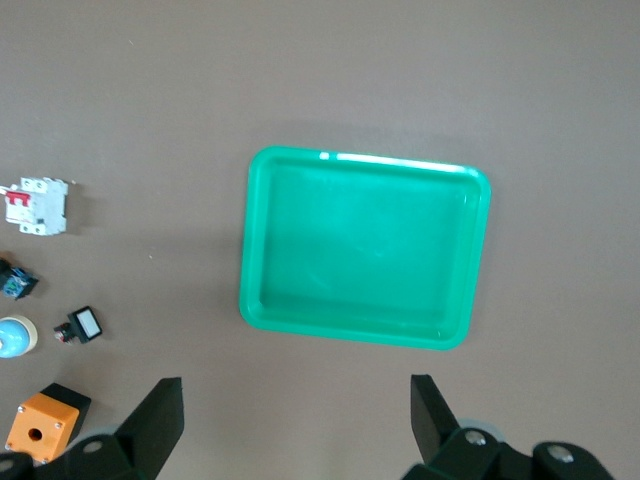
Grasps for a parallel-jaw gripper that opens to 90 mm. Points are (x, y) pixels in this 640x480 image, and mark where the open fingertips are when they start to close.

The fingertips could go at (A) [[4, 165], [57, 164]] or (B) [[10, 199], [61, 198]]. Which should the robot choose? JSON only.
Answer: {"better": "B", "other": "misses"}

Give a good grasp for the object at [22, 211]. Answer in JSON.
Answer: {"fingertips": [[34, 237], [36, 174]]}

